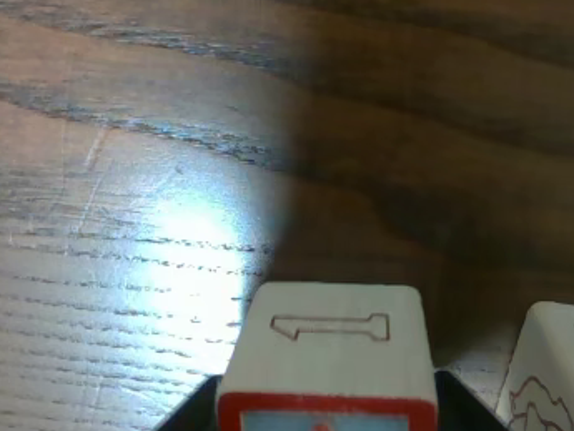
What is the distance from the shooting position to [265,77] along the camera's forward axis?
8.7 centimetres

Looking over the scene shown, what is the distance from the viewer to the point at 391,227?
0.093 metres

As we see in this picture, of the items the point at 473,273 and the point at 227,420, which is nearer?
the point at 227,420

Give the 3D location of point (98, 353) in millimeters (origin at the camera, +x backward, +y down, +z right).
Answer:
(-112, 28, -38)

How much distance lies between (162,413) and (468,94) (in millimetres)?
88

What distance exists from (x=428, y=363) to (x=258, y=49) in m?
0.054

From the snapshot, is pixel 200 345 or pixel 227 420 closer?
pixel 227 420

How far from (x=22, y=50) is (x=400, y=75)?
2.45 inches

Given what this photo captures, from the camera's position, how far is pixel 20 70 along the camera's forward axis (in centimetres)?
9.3

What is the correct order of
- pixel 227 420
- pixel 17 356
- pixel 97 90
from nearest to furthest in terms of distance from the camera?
pixel 227 420 → pixel 97 90 → pixel 17 356

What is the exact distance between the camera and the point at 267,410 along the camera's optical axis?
71 mm

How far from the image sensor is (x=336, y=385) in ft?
0.233

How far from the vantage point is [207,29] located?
86mm

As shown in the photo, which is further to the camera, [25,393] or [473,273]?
[25,393]

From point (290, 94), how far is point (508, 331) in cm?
5.8

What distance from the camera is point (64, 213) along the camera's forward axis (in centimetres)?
10.2

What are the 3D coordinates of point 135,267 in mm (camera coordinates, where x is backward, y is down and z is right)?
(-103, 10, -28)

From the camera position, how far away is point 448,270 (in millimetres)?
94

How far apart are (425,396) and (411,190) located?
0.116ft

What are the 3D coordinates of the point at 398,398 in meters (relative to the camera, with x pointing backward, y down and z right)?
(-0.069, 0.024, 0.015)

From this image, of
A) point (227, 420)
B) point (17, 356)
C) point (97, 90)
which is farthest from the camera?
point (17, 356)

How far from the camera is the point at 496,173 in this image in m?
0.087

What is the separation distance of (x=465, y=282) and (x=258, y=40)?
0.178 feet
